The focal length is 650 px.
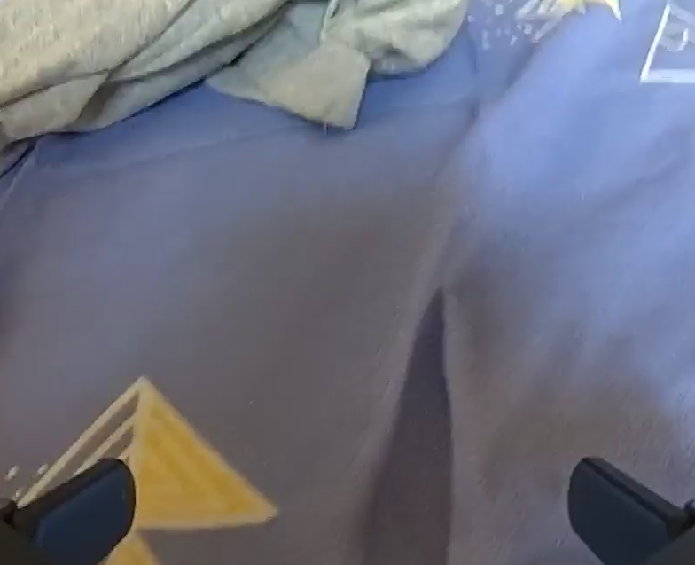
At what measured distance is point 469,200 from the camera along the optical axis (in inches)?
8.72

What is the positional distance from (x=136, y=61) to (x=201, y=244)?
10.1 cm

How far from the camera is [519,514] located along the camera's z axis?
14.3 centimetres

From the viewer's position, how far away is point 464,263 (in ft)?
0.66

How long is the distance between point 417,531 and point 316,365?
0.07 meters

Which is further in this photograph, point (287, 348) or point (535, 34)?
point (535, 34)

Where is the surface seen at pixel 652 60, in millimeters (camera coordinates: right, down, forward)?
(144, -106, 278)

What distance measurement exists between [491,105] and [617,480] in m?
0.20

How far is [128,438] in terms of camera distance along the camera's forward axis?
0.618 feet

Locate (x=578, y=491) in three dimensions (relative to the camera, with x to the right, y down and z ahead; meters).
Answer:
(0.042, 0.038, 0.112)

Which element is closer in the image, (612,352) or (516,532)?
(516,532)

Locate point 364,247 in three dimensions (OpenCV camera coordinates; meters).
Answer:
(0.006, -0.012, 0.225)

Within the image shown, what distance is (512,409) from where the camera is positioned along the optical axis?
0.16 m

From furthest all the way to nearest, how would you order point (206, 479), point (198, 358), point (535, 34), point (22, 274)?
point (535, 34) → point (22, 274) → point (198, 358) → point (206, 479)

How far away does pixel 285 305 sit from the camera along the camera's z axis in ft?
0.70

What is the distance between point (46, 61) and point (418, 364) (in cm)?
21.6

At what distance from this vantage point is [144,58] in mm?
278

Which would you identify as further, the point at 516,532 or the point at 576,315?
the point at 576,315

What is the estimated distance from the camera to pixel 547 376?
0.558ft

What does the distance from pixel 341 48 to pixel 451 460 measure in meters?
0.18

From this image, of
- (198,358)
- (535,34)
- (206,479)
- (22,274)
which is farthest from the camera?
(535,34)

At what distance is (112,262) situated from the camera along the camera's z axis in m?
0.25

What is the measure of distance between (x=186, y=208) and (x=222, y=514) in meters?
0.14
